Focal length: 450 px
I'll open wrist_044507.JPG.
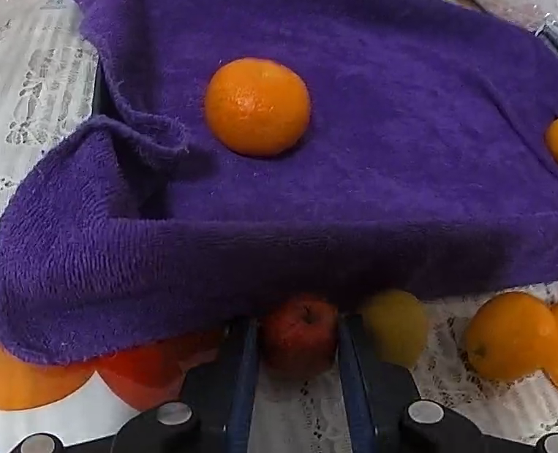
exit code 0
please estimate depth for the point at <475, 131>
Roughly 23.5 centimeters.
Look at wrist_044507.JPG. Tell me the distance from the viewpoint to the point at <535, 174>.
Roughly 22.5 centimeters.
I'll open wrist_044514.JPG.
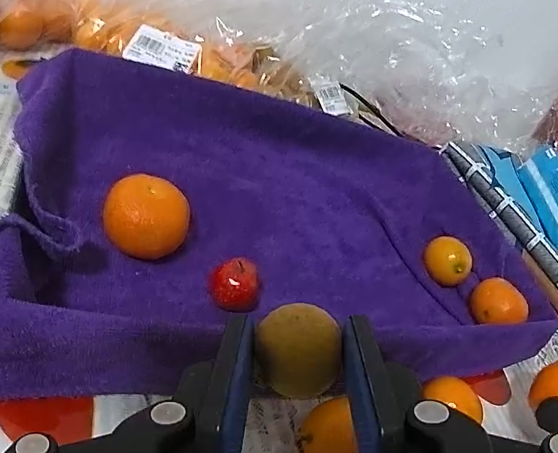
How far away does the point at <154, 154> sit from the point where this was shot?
Roughly 26.7 centimeters.
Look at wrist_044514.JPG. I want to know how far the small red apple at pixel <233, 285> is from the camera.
Roughly 19.5 centimeters.
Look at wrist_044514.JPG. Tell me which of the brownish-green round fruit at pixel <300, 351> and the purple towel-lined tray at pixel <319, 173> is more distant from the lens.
The purple towel-lined tray.
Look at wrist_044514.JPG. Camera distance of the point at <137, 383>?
Roughly 14.9 centimeters.
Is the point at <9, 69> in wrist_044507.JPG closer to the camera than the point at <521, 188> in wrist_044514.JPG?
Yes.
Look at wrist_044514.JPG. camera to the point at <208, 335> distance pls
Roughly 14.9 centimeters.
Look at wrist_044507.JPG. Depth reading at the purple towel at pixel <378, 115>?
Roughly 21.5 centimeters.
